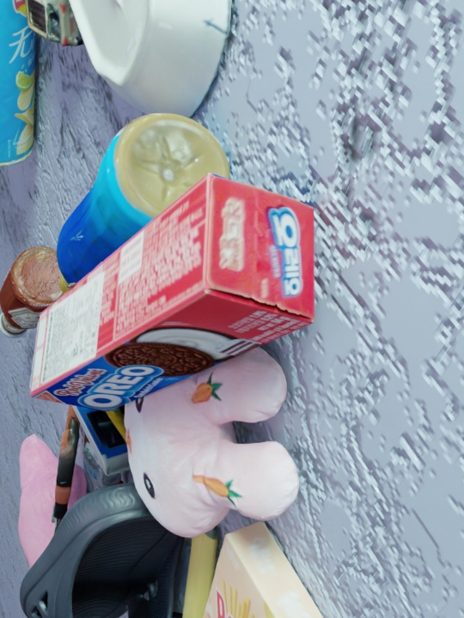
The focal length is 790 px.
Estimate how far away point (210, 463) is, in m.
0.420
